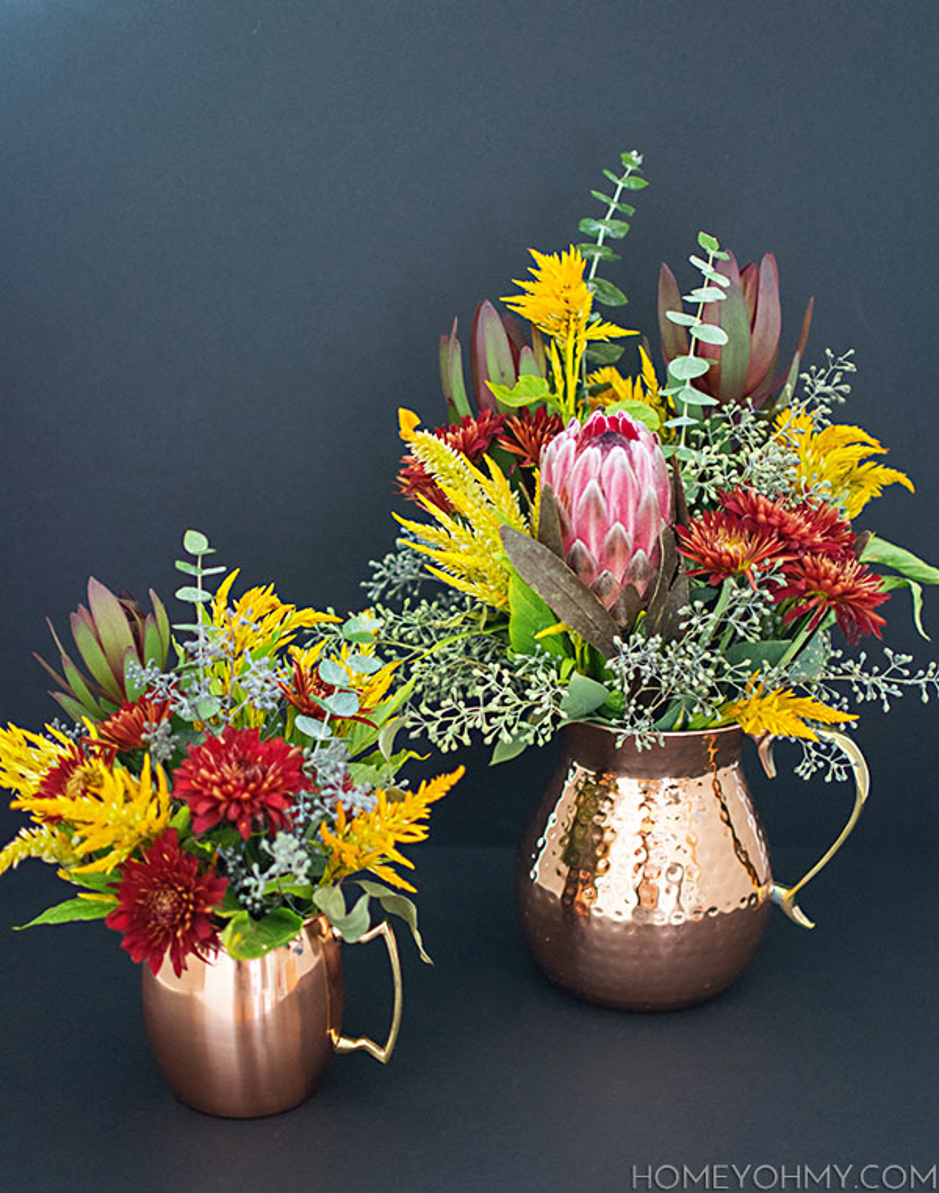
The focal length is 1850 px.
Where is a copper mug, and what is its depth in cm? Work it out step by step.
Position in the image: (654, 868)
Opposite edges: (548, 974), (830, 730)
Apparent size = sqrt((830 - 548)^2 + (974 - 730)^2) = 373 px
Actual size ≈ 19.8 cm
Depth = focal length * actual size / apparent size = 1850 * 19.8 / 373 = 98.2 cm
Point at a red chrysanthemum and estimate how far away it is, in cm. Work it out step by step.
Position in the image: (168, 905)
Opposite edges: (166, 832), (177, 976)
Apparent size = sqrt((177 - 166)^2 + (976 - 832)^2) = 144 px
Actual size ≈ 6.5 cm
Depth = focal length * actual size / apparent size = 1850 * 6.5 / 144 = 83.5 cm
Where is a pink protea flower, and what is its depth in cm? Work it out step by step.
Position in the image: (609, 503)
Opposite edges: (598, 412), (623, 612)
Apparent size = sqrt((623 - 598)^2 + (612 - 412)^2) = 202 px
Actual size ≈ 10.1 cm
Depth = focal length * actual size / apparent size = 1850 * 10.1 / 202 = 92.5 cm
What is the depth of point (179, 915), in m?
0.832
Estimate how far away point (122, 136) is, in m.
1.161
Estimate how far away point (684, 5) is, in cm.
116.5
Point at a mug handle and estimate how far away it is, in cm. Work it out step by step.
Position in the image: (859, 799)
Opposite edges: (795, 922), (836, 730)
Apparent size = sqrt((836 - 795)^2 + (922 - 730)^2) = 196 px
Actual size ≈ 10.9 cm
Depth = focal length * actual size / apparent size = 1850 * 10.9 / 196 = 102.9 cm
